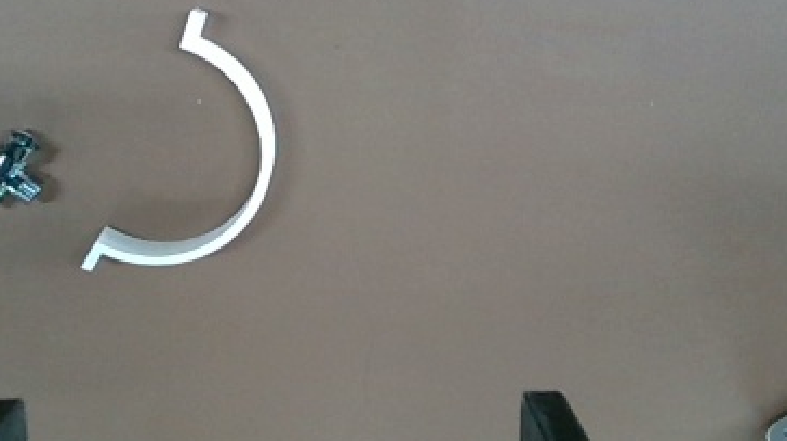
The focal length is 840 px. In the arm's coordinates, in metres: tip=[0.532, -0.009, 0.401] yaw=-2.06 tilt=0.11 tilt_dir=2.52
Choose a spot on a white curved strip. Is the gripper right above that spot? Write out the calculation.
White curved strip: pixel (115, 245)
Going straight down, the gripper lands at: (323, 72)
Gap right in the picture ≈ -0.146 m
Gap up in the picture ≈ -0.116 m
Picture right, in the arm's axes = (cos(yaw), sin(yaw)) = (cos(-2.06), sin(-2.06)) = (-0.470, -0.883)
Picture up, in the arm's axes = (-sin(yaw), cos(yaw)) = (0.883, -0.470)
Move = gap right * picture right + gap up * picture up = -0.146 * (-0.470, -0.883) + (-0.116) * (0.883, -0.470) = (-0.034, 0.183) m
Goal = tip + move = (0.532, -0.009) + (-0.034, 0.183) = (0.498, 0.174) m
Length of the move = sqrt((-0.034)^2 + 0.183^2) = 0.186 m
Lined up (within 0.02 m)? 0.186 >= 0.02, so no
